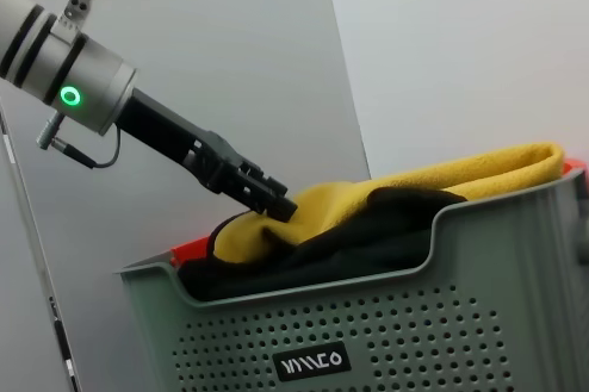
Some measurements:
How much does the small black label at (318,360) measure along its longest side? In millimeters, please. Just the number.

53

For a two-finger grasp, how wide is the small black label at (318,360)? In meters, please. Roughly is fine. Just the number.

0.02

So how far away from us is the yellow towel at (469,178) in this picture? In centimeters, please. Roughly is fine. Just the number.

56

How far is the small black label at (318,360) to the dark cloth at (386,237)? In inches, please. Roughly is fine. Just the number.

4

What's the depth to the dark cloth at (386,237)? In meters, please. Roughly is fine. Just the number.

0.50

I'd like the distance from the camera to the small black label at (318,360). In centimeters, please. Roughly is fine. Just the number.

51

